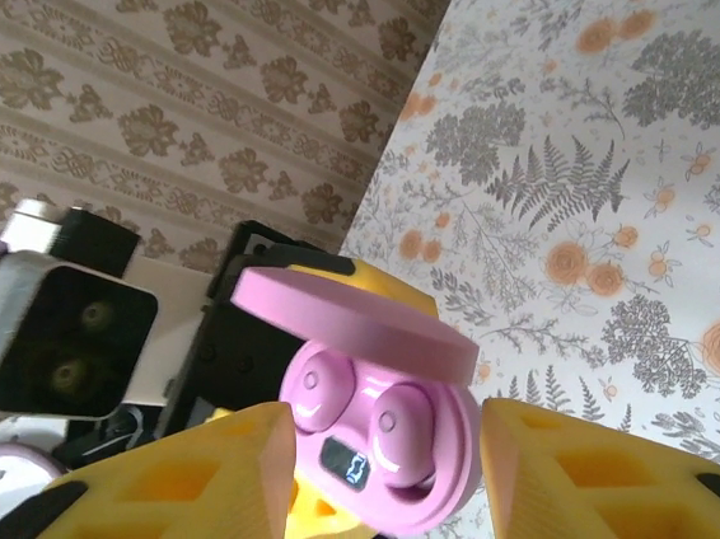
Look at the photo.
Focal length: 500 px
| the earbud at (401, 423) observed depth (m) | 0.108 |
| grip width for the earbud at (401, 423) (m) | 0.014 |
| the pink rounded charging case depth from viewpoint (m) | 0.122 |
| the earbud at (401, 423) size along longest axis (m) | 0.022 |
